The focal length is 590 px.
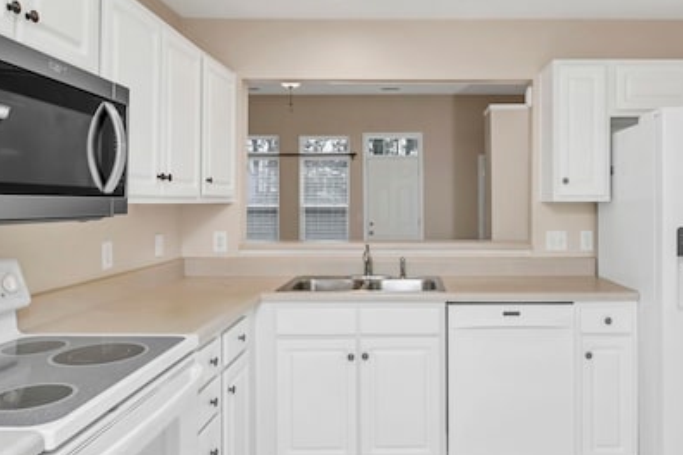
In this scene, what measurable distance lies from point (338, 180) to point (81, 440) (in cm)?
557

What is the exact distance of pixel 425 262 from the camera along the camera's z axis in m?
3.33

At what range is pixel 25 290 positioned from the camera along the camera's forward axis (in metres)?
1.97

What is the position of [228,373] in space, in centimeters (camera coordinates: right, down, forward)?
(-42, 56, 236)

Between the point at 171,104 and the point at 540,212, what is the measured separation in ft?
6.54

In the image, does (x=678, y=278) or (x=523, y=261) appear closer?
(x=678, y=278)

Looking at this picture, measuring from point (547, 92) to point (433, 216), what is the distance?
3.49 m

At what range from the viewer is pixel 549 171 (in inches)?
120

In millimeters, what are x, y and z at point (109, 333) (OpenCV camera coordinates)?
(-733, 338, 1998)

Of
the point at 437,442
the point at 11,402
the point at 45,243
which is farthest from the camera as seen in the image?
the point at 437,442

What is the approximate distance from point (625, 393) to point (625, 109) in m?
1.40

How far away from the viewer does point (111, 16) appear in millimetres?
2045

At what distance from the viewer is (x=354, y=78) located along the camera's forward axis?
332cm

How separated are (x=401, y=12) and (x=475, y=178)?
355 cm

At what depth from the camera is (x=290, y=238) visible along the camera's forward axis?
267 inches

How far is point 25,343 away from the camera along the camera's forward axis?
1890 millimetres

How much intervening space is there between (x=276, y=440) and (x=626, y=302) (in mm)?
1718

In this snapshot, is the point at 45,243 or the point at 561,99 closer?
the point at 45,243

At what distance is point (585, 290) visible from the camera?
8.70 ft

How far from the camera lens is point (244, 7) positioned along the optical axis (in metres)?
3.17

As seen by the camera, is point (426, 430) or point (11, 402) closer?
point (11, 402)

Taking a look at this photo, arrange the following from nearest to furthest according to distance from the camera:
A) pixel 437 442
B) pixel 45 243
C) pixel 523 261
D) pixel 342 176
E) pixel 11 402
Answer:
pixel 11 402, pixel 45 243, pixel 437 442, pixel 523 261, pixel 342 176

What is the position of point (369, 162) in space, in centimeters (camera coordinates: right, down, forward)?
(34, -73, 662)
